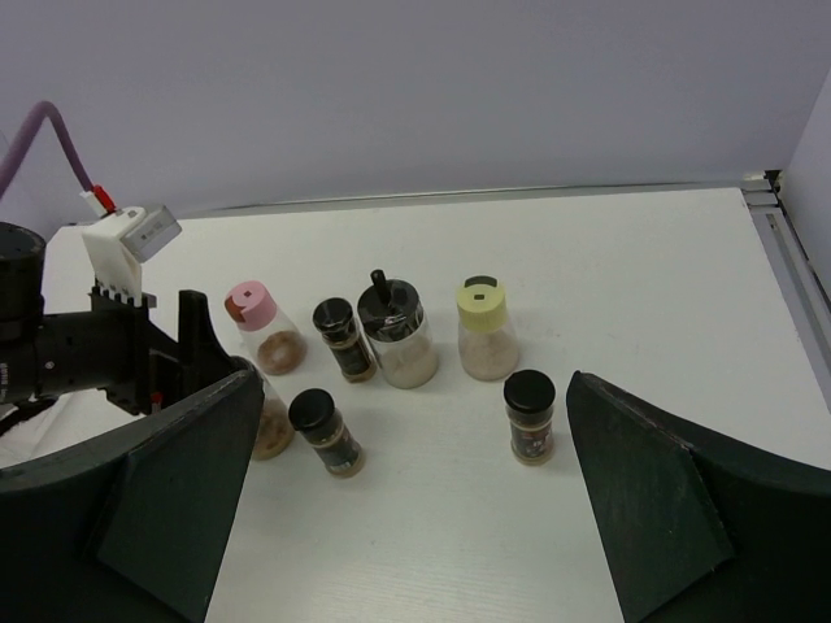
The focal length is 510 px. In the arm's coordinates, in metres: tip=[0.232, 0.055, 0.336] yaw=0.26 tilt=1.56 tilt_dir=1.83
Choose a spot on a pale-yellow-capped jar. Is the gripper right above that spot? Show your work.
Pale-yellow-capped jar: pixel (488, 347)
Where the gripper would land: (499, 609)
Gap right in the picture ≈ 0.016 m, ignoring height (the point only appears left of the landing spot because of the viewpoint)
Gap up in the picture ≈ 0.218 m
Picture right, in the arm's axes = (cos(yaw), sin(yaw)) = (cos(0.26), sin(0.26)) = (0.966, 0.257)
Picture up, in the arm's axes = (-sin(yaw), cos(yaw)) = (-0.257, 0.966)
Move = gap right × picture right + gap up × picture up = 0.016 × (0.966, 0.257) + 0.218 × (-0.257, 0.966) = (-0.041, 0.215) m
New position = tip + move = (0.232, 0.055) + (-0.041, 0.215) = (0.191, 0.270) m
Length of the move = √((-0.041)² + 0.215²) = 0.219 m
Lined up (within 0.02 m)? 0.219 ≥ 0.02, so no
